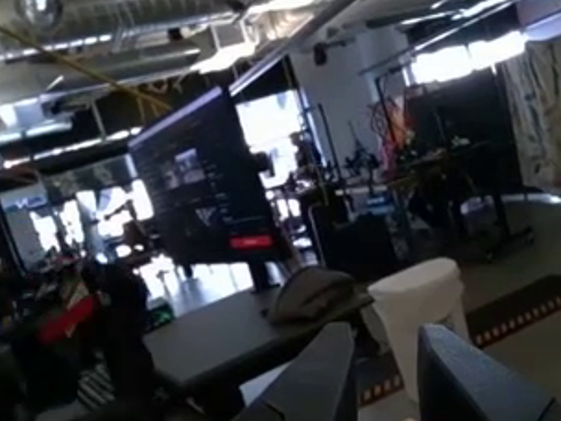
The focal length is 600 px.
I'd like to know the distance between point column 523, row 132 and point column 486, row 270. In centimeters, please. It comes to 169 cm.
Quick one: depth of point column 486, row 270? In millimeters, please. I'd say 4389 mm.
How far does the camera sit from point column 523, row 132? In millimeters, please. Looks like 5400 mm.
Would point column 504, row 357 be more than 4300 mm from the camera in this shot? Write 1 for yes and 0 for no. 0
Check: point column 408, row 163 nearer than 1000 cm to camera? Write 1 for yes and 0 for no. 1
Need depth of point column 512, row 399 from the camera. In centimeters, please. 7 cm.
